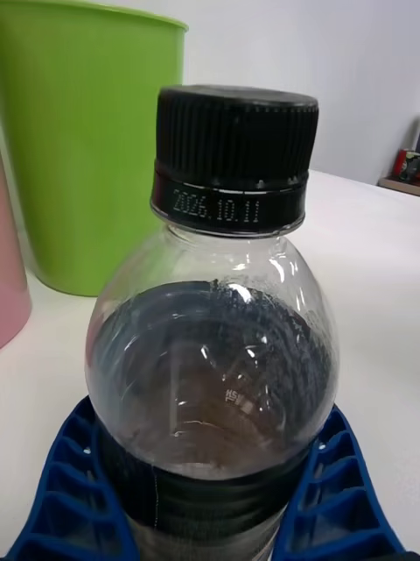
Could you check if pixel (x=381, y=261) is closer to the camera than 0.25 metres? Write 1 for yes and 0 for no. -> 0
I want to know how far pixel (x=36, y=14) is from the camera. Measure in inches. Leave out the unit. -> 8.3
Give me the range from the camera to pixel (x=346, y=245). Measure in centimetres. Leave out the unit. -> 46.4
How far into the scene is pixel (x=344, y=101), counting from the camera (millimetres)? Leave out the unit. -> 875
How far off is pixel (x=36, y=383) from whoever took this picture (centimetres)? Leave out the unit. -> 23.5
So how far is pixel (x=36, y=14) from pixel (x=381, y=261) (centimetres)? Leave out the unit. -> 41.5
